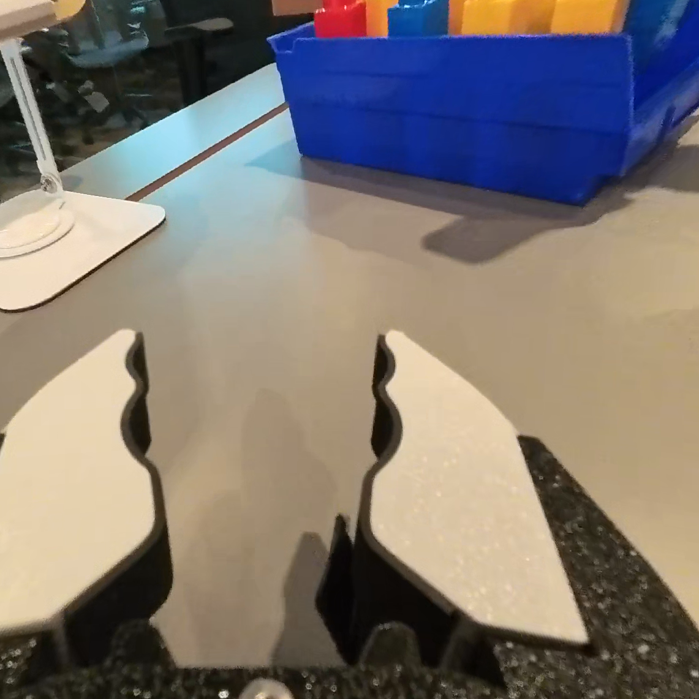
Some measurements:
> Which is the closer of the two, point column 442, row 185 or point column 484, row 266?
Point column 484, row 266
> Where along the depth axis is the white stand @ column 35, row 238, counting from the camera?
15.5 inches
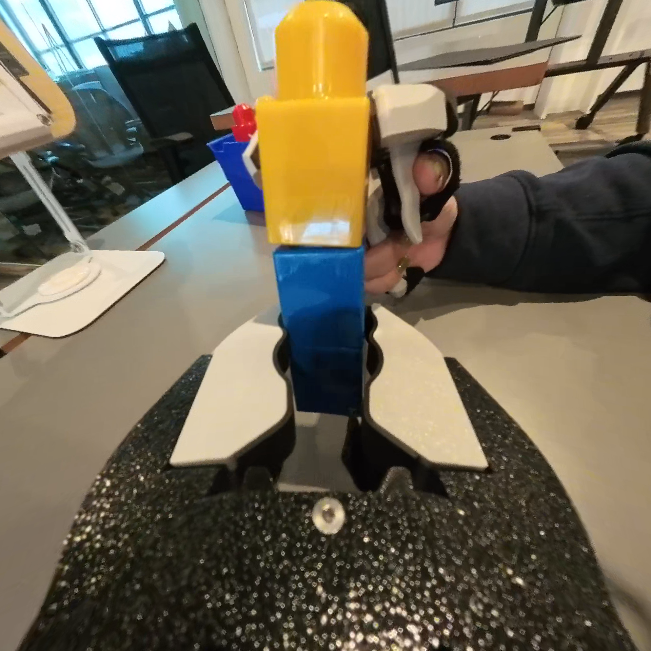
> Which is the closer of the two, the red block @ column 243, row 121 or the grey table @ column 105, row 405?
The grey table
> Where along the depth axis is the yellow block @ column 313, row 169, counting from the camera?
3.1 inches
